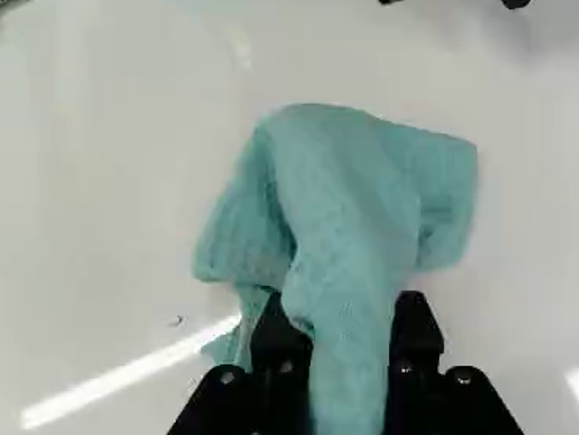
Between the surface at <440, 388> and the surface at <49, 418>, which is further from where the shot was taken?
Answer:
The surface at <49, 418>.
Between the surface at <50, 143> and the surface at <41, 379>, which is further from where the shot was taken?
Answer:
The surface at <50, 143>.
Between the surface at <375, 369> and the surface at <229, 146>, which is further from where the shot was taken?
Answer:
The surface at <229, 146>.
What is the distance between the camera and the surface at <38, 394>? A rough figure will do.
Answer:
Approximately 0.22 metres.
Calculate the distance from the surface at <229, 146> to the surface at <375, 369>. A rough figure will do.
Answer:
Approximately 0.19 metres.
